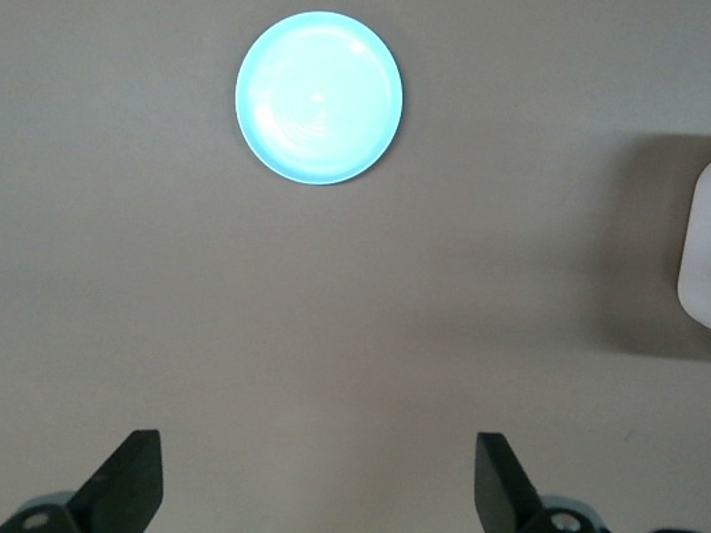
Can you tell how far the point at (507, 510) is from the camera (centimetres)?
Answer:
about 11.9 cm
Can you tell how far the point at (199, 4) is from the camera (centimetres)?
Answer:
about 59.3 cm
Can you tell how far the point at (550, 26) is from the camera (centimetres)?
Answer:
about 57.9 cm
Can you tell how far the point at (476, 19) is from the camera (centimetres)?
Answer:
about 58.2 cm
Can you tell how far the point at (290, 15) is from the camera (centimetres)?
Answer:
about 59.1 cm
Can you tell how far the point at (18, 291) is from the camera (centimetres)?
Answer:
about 66.3 cm
